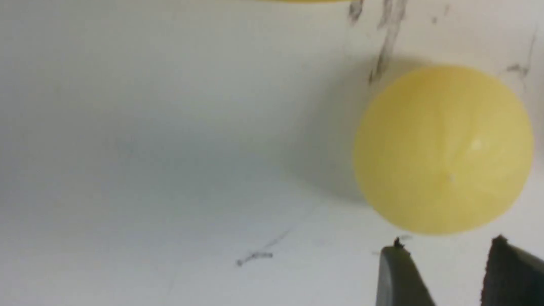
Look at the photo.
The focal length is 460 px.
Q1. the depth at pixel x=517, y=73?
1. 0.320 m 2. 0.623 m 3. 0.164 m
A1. 3. 0.164 m

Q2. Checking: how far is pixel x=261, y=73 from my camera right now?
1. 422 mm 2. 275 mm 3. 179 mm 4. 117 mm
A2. 3. 179 mm

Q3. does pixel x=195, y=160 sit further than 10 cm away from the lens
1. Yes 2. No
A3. 1. Yes

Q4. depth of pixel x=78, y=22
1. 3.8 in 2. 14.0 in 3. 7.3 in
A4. 3. 7.3 in

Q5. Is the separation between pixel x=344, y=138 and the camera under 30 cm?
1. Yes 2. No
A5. 1. Yes

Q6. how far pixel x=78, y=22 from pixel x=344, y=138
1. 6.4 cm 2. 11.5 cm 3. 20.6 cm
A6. 2. 11.5 cm

